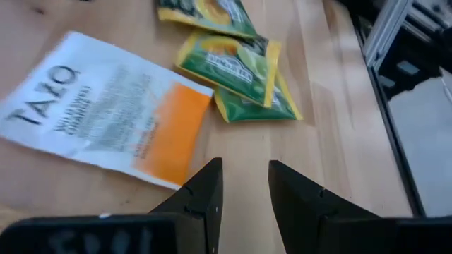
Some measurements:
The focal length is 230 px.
Prompt: The green sachets seen at x=236, y=67 closer than 0.06 metres to the fingertips?
Response: No

